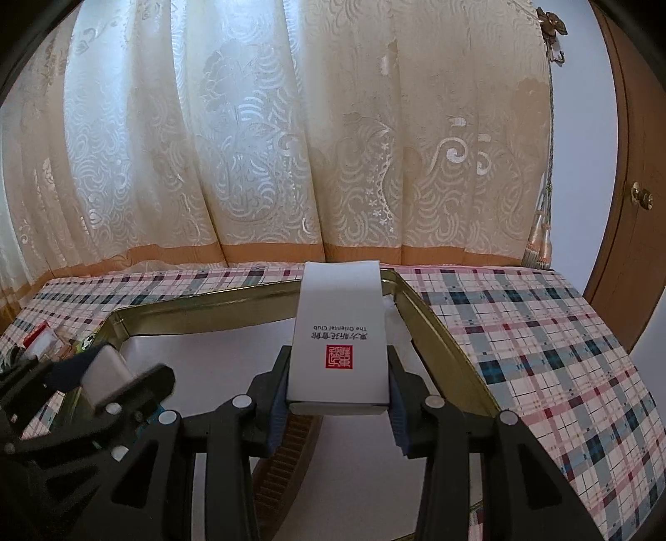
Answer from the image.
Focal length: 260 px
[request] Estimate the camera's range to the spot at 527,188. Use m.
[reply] Approx. 0.252 m.
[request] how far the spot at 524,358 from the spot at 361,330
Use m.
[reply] Approx. 0.192 m.
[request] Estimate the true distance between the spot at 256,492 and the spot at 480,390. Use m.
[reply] Approx. 0.137 m.
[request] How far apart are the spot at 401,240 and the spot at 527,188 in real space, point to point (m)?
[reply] Approx. 0.198 m.
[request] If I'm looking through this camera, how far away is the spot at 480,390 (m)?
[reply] Approx. 0.120 m.
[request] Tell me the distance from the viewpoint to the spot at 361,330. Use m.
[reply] Approx. 0.110 m.
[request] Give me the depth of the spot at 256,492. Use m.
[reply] Approx. 0.099 m.
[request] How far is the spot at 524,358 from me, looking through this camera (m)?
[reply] Approx. 0.187 m.
